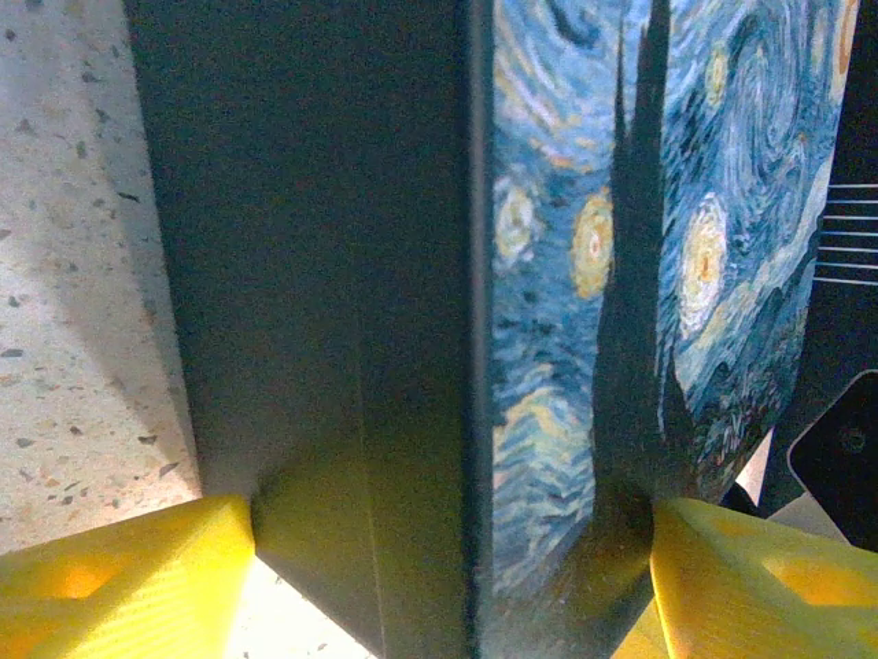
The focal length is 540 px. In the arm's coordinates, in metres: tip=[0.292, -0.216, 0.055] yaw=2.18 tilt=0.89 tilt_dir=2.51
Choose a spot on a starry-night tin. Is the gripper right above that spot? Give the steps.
Starry-night tin: at (576, 247)
Where the gripper would land: (446, 525)
Error right in the picture ≈ -0.013 m (as if seen from straight overhead; perspective puts the point's pixel right of the landing spot)
Error up in the picture ≈ 0.050 m
Picture right, in the arm's axes = (cos(yaw), sin(yaw)) = (cos(2.18), sin(2.18)) = (-0.572, 0.820)
Picture up, in the arm's axes = (-sin(yaw), cos(yaw)) = (-0.820, -0.572)
Move = error right × picture right + error up × picture up = -0.013 × (-0.572, 0.820) + 0.050 × (-0.820, -0.572) = (-0.034, -0.039) m
New position = tip + move = (0.292, -0.216) + (-0.034, -0.039) = (0.258, -0.255) m
Distance to move = √((-0.034)² + (-0.039)²) = 0.052 m
Lined up (within 0.02 m)? 0.052 ≥ 0.02, so no
